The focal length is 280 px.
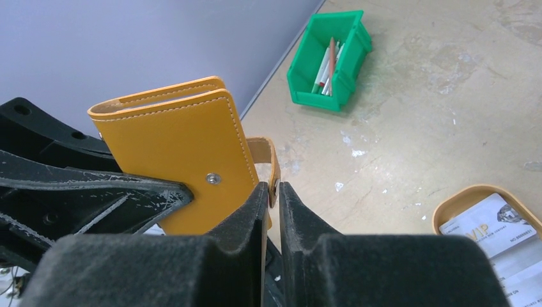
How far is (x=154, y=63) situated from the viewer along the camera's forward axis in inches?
23.70

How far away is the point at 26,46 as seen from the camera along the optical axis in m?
0.475

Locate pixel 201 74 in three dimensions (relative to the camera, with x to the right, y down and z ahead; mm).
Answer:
(-181, -203, 674)

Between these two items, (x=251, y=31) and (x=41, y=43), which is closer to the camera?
(x=41, y=43)

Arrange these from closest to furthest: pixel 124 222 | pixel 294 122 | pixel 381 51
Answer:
1. pixel 124 222
2. pixel 381 51
3. pixel 294 122

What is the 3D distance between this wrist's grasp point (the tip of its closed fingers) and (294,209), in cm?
4.9

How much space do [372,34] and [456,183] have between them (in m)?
0.339

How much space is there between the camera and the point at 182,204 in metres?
0.163

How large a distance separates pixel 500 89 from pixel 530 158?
109mm

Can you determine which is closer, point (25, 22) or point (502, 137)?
point (502, 137)

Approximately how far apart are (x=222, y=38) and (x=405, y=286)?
0.700 meters

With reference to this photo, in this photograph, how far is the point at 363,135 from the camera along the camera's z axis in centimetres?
51.7

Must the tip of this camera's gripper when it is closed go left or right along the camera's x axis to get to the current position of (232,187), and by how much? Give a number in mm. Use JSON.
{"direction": "left", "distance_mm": 23}

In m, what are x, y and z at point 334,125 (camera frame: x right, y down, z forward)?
(0.118, -0.067, 0.562)

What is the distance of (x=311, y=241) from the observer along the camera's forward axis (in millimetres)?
73

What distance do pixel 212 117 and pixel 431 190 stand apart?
1.308 feet

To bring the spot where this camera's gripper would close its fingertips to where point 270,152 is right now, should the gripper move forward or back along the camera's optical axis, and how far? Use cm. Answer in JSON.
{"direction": "forward", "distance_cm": 2.1}

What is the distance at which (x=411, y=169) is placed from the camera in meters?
0.449

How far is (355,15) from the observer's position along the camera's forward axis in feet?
1.651

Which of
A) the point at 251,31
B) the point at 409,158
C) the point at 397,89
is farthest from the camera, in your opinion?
the point at 251,31

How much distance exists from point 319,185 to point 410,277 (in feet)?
1.703

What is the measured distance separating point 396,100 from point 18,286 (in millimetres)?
1700

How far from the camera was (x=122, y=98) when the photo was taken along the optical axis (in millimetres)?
148

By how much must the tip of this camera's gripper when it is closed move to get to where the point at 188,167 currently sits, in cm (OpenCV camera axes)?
(-4.7, -1.0, 0.4)

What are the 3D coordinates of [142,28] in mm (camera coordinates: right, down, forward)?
(-268, -260, 552)

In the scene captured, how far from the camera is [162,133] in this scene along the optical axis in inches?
5.56

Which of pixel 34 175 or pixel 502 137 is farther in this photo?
pixel 502 137
